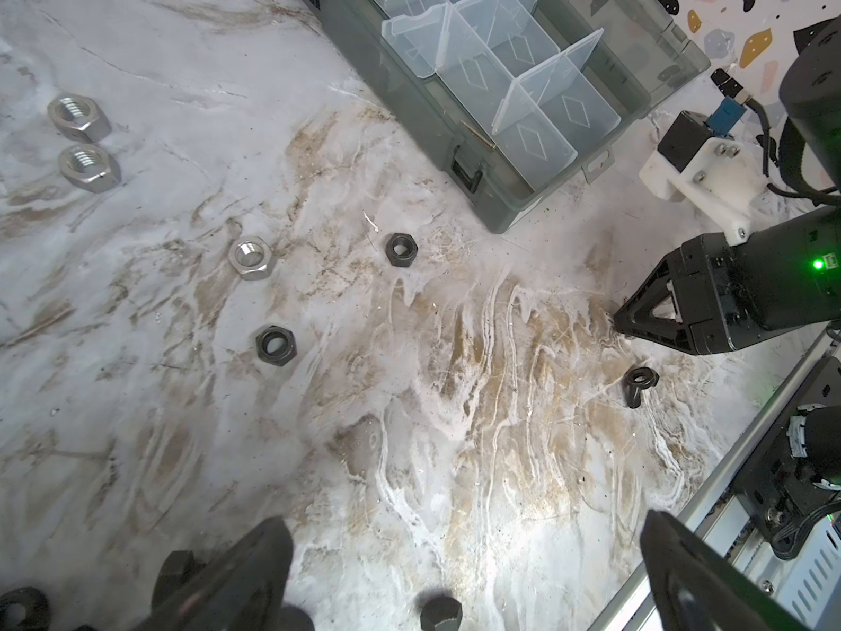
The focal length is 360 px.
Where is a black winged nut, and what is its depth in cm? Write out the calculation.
Pixel: (640, 380)
Edges: (624, 400), (649, 367)
Size in the image = sqrt((649 - 624)^2 + (400 - 367)^2) = 41 px
Physical size: about 3.3 cm
Distance = focal length * physical size / size in the image = 360 * 3.3 / 41 = 29.0 cm
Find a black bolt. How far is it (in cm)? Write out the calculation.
Pixel: (441, 614)
Edges: (419, 615), (462, 615)
Size in the image = 462 - 419 = 43 px
Physical size: about 2.5 cm
Distance = focal length * physical size / size in the image = 360 * 2.5 / 43 = 20.9 cm
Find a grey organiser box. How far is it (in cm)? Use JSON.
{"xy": [401, 105], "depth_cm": 28.5}
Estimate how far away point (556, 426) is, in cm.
27.1
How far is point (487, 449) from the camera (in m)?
0.251
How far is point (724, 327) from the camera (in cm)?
20.0
